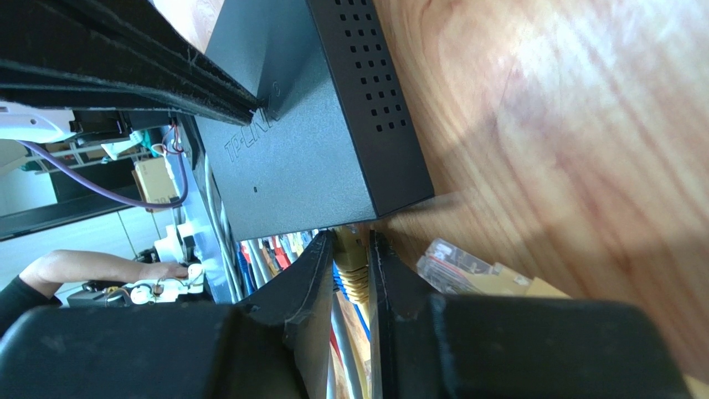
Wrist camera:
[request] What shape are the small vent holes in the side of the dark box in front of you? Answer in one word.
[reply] Square
[request] Which one is deeper in the image, the spot located at (353, 270) or the point at (679, 116)? Answer in JSON.
[reply] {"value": "spot located at (353, 270)"}
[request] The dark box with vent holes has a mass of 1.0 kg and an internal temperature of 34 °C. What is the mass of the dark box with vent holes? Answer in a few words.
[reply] 1.0 kg
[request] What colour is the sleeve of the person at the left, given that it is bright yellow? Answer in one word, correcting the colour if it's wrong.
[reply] Black
[request] How much greater is the camera distance to the point at (185, 260) than to the point at (329, 77)? (in centimetres) Answer in JSON.
[reply] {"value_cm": 87.1}
[request] Is the point at (176, 143) further away from the camera than the point at (420, 164)? Answer in JSON.
[reply] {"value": true}
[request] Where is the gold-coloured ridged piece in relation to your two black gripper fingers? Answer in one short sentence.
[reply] It is between your two black gripper fingers.
